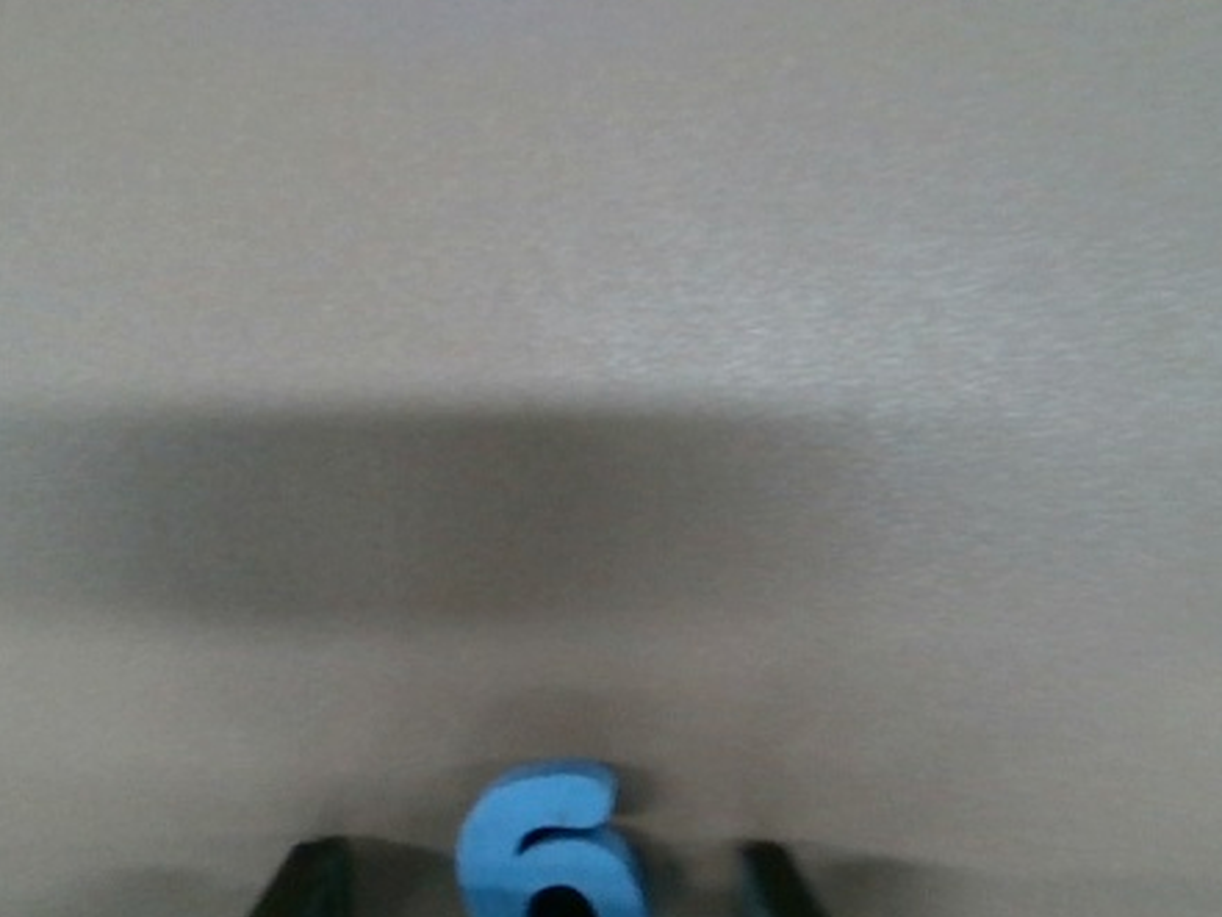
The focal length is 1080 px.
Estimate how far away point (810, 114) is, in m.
0.14
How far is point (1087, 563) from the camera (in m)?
0.15
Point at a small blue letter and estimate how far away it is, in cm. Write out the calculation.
Position in the image: (550, 879)
Opposite edges: (469, 909), (635, 866)
Size in pixels = √((635 − 469)² + (909 − 866)²) = 171 px
True size ≈ 2.3 cm
Depth = focal length × true size / size in pixels = 1080 × 2.3 / 171 = 14.5 cm
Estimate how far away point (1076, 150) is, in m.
0.14
